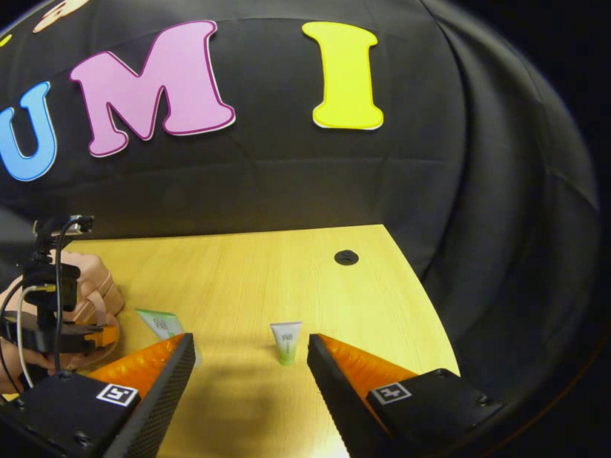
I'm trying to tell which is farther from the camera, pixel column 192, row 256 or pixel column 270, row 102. pixel column 192, row 256
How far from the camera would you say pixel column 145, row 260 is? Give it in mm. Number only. 532
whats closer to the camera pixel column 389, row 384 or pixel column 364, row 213 pixel column 389, row 384
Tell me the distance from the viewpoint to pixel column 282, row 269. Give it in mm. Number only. 513
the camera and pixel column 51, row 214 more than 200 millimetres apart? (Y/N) Y
